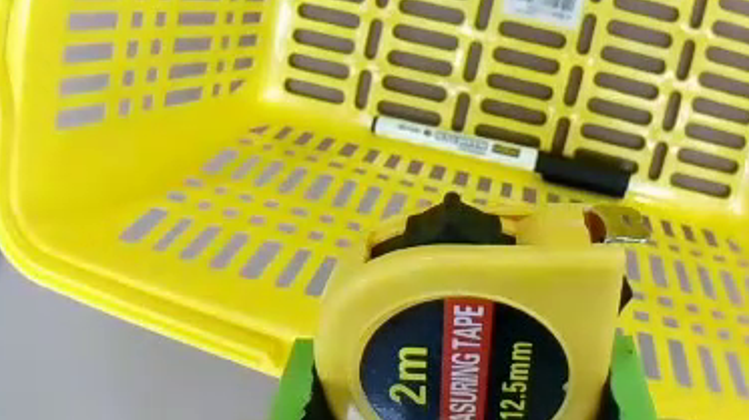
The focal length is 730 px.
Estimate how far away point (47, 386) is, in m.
0.462
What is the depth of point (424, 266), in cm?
11.3
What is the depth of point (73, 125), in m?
0.248
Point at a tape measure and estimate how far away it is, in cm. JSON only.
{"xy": [462, 346], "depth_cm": 11.7}
